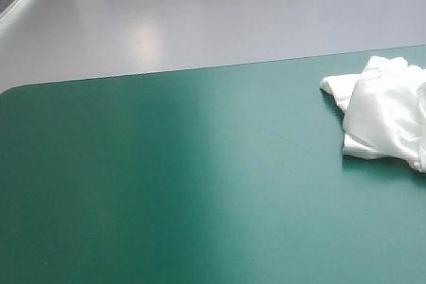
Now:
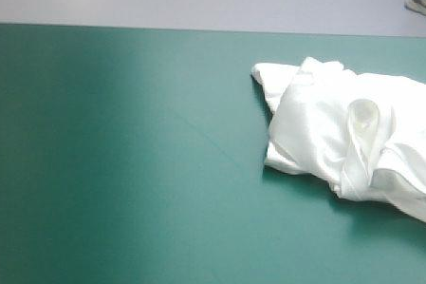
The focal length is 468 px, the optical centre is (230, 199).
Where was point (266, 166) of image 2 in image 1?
[344, 156]
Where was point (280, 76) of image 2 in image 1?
[348, 83]
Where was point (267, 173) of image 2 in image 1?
[346, 163]
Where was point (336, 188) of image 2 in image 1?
[416, 164]
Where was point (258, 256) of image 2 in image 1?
[348, 227]
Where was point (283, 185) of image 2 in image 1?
[363, 171]
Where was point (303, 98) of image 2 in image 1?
[372, 89]
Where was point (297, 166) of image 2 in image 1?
[374, 150]
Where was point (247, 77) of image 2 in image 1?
[316, 91]
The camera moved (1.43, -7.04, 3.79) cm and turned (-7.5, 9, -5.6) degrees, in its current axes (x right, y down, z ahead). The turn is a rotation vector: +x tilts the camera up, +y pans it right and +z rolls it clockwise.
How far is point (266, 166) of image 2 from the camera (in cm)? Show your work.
Same point in image 1: (344, 156)
Lens distortion: small
Corrected for the turn = (344, 156) rotated by (7.5, -9, 5.6) degrees = (276, 103)
Shift in y = 103 − 166 = -63 px
Pixels from centre = 103 − 199 = -96 px
Depth = (focal length × move down − pixels from centre × move ahead) / shift = (468 × (-7.04) − (-96) × 3.79) / (-63) = (-3294.72 − (-363.84)) / (-63) = -2930.88 / (-63) = 46.5 cm
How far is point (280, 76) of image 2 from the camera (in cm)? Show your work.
Same point in image 1: (348, 83)
Lens distortion: small
Corrected for the turn = (348, 83) rotated by (7.5, -9, 5.6) degrees = (289, 29)
Shift in y = 29 − 76 = -47 px
Pixels from centre = 29 − 199 = -170 px
Depth = (focal length × move down − pixels from centre × move ahead) / shift = (468 × (-7.04) − (-170) × 3.79) / (-47) = (-3294.72 − (-644.3)) / (-47) = -2650.42 / (-47) = 56.4 cm
